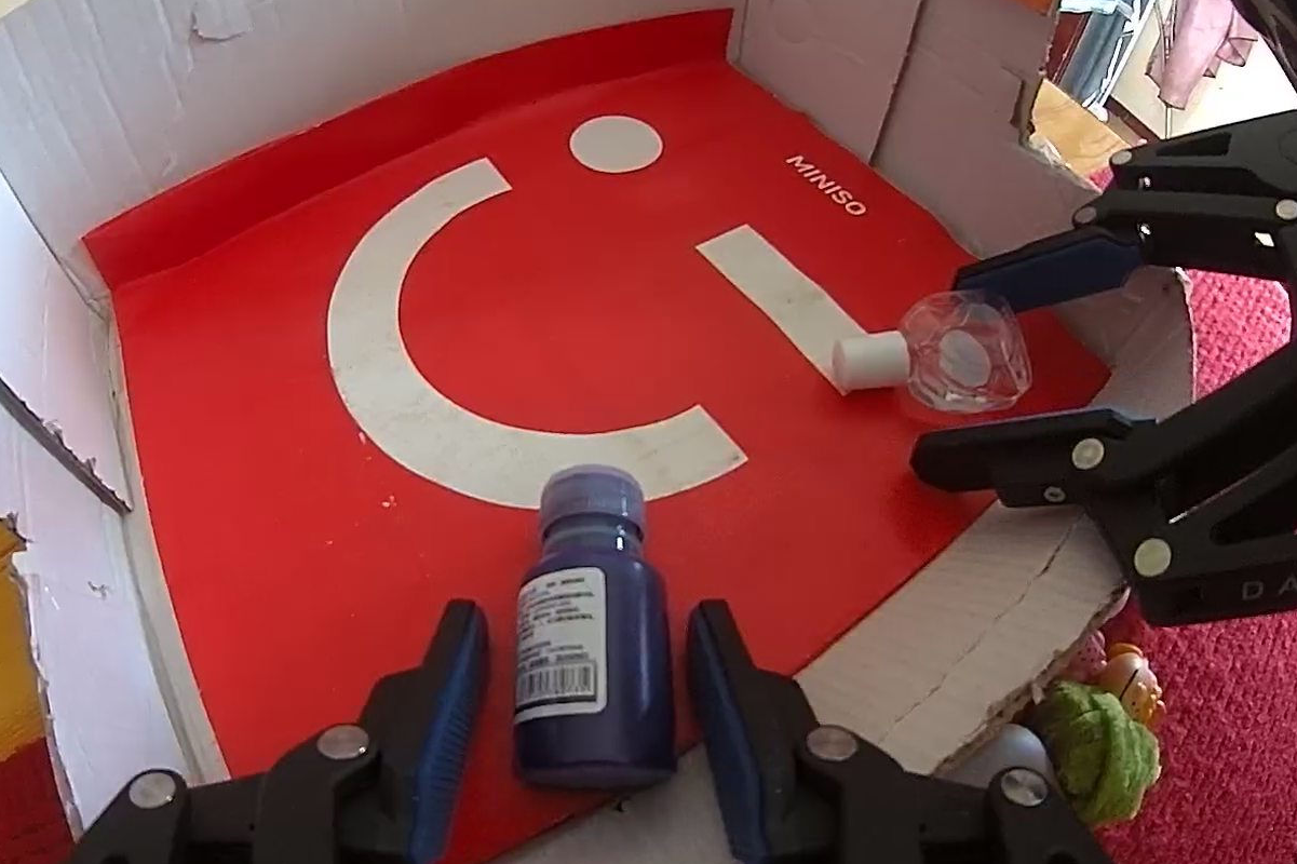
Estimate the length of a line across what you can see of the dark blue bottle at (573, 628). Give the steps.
True size ≈ 2.5 cm
Edges: (517, 628), (667, 628)
Size in the image = 667 - 517 = 150 px
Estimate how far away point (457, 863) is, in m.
0.104
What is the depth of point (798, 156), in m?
0.215
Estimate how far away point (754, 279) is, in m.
0.183
